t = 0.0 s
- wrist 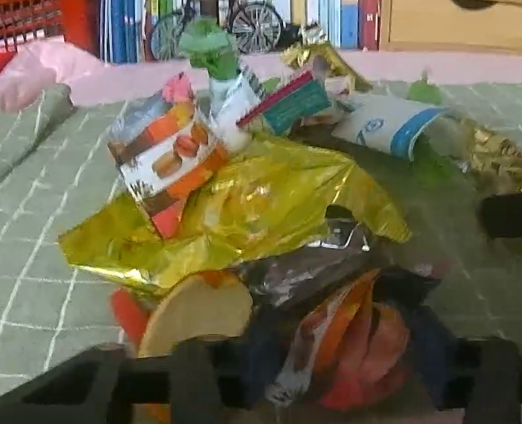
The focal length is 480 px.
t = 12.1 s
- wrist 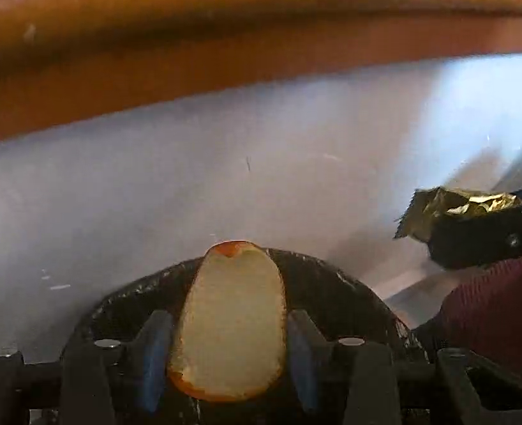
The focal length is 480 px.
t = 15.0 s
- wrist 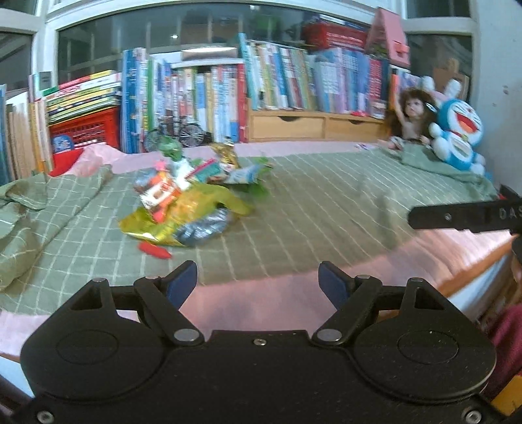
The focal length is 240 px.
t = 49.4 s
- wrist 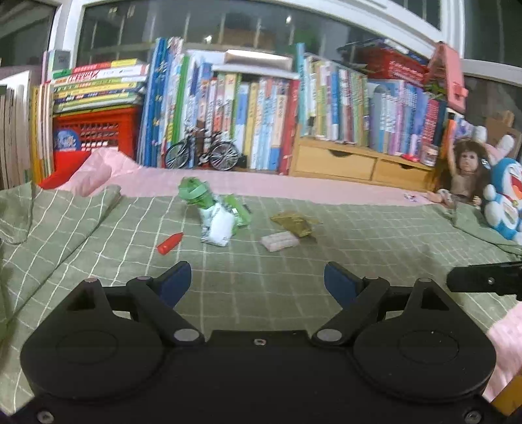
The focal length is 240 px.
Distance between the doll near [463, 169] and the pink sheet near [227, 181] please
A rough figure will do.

around 67 centimeters

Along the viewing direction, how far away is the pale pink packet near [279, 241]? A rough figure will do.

around 29 centimeters

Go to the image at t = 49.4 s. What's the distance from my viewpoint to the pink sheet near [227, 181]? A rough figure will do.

around 48 centimeters

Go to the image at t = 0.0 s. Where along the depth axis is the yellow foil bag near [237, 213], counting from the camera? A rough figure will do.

around 21 centimeters

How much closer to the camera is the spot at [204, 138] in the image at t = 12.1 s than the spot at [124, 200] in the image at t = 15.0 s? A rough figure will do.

10 centimeters

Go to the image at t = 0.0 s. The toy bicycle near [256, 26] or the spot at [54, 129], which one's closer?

the spot at [54, 129]

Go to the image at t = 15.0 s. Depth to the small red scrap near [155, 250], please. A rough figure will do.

around 24 centimeters

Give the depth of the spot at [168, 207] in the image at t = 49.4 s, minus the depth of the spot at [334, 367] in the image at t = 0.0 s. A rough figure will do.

21 centimeters

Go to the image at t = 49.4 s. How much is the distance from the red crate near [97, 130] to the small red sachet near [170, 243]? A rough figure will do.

around 36 centimeters

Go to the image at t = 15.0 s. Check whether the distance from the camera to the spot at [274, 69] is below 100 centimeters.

yes

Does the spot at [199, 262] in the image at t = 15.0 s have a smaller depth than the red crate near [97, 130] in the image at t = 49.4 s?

yes

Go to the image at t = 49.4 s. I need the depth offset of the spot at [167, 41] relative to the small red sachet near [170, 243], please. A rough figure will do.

around 13 centimeters

